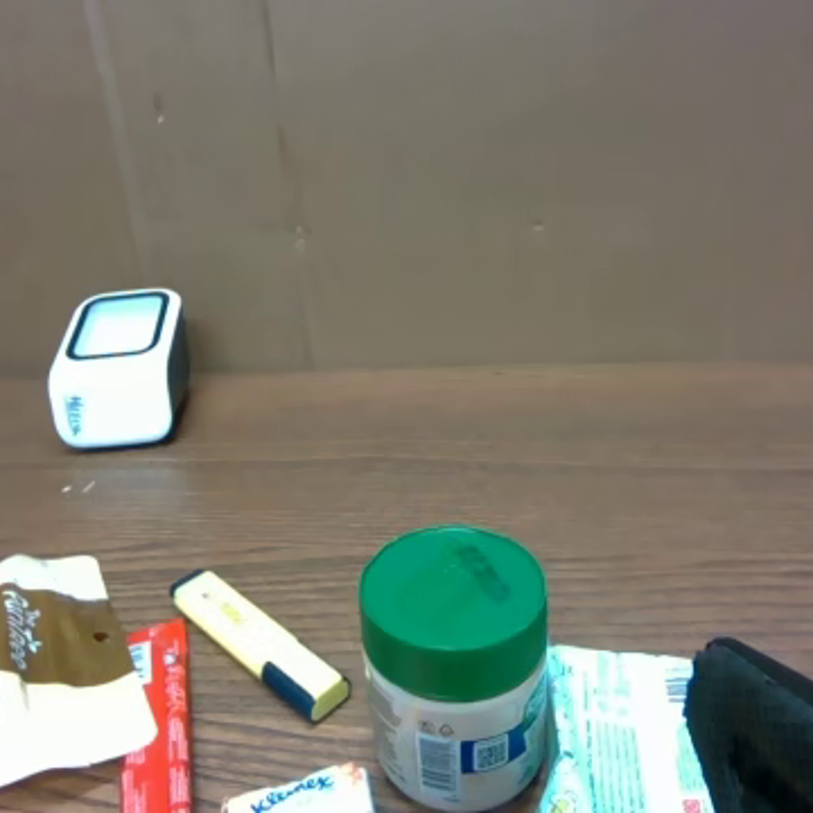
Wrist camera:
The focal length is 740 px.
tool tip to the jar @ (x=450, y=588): 0.163 m.
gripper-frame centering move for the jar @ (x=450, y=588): Right by 0.037 m, then down by 0.091 m.
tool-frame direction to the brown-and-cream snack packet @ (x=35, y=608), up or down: Down.
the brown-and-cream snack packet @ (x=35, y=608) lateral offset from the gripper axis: Left by 0.149 m.
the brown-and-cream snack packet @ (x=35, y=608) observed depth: 0.353 m.
